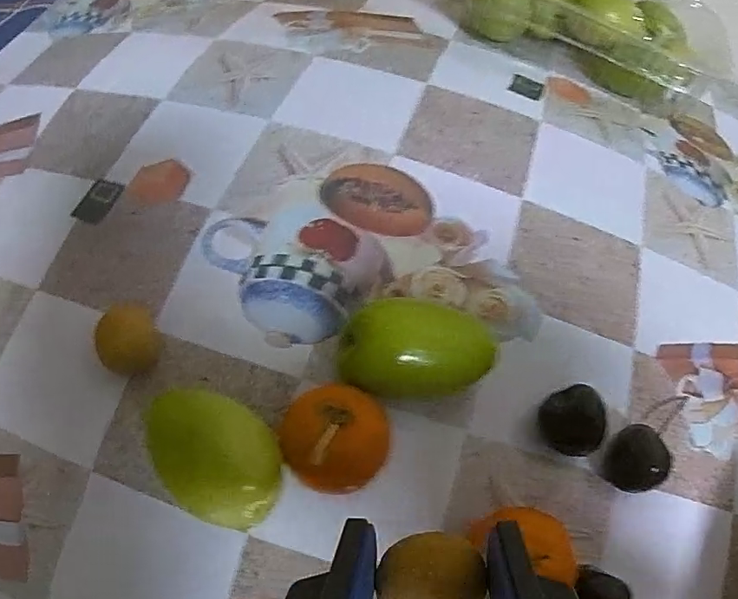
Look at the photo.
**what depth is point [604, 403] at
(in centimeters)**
Its depth is about 18.5 centimeters.

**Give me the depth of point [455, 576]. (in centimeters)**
10.3 centimeters, roughly.

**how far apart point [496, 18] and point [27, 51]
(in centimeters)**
About 32.1 centimeters, straight-line.

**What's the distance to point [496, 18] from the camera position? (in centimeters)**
I'd estimate 30.4 centimeters.

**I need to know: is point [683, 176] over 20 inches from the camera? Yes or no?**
no

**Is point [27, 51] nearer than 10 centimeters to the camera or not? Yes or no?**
no

